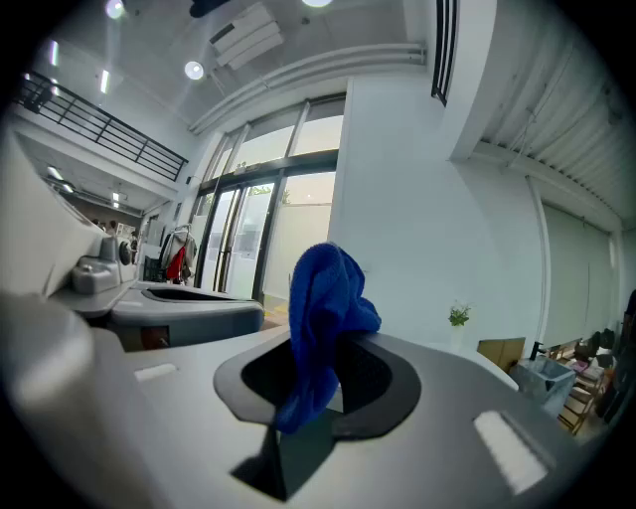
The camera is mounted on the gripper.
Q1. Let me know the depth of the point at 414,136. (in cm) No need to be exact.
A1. 121 centimeters

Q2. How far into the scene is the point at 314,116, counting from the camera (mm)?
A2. 2197 millimeters

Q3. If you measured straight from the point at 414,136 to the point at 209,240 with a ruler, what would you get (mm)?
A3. 3547 millimeters

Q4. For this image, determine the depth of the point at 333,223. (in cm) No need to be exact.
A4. 135 centimeters

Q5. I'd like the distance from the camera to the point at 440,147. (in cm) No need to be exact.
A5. 110 centimeters

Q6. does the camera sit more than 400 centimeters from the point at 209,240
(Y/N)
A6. N

